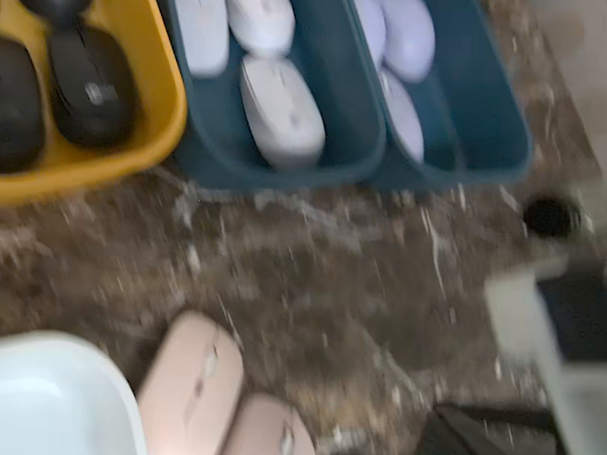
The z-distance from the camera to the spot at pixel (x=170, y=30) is 32.7 cm.
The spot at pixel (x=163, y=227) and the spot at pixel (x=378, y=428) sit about 20.6 cm from each other.
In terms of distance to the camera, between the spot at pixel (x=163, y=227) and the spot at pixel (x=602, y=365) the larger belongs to the spot at pixel (x=163, y=227).
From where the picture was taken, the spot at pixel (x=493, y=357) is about 50.5 cm away.
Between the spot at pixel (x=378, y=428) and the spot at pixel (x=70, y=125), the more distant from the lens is the spot at pixel (x=378, y=428).
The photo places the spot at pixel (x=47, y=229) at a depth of 30.6 cm.
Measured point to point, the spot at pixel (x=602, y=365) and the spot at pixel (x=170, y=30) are 27.3 cm apart.
